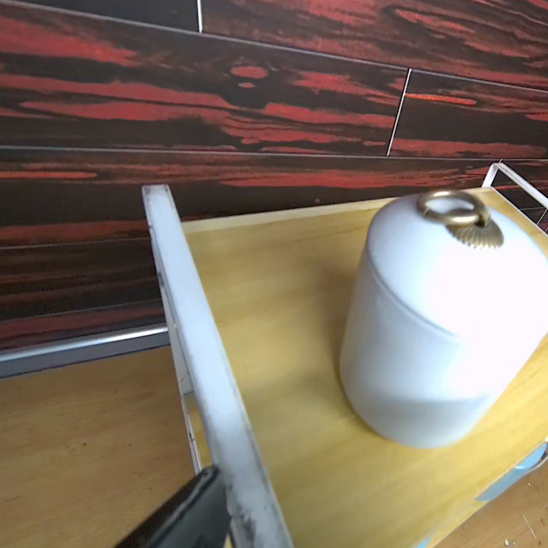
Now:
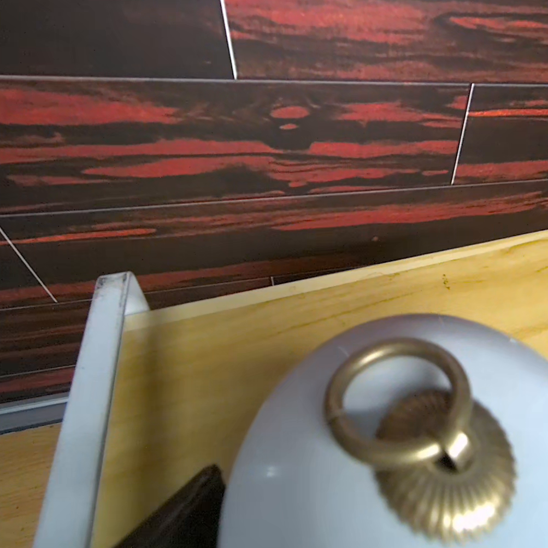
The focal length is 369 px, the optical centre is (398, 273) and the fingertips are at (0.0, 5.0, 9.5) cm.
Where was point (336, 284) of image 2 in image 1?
[325, 214]
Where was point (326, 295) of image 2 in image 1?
[319, 220]
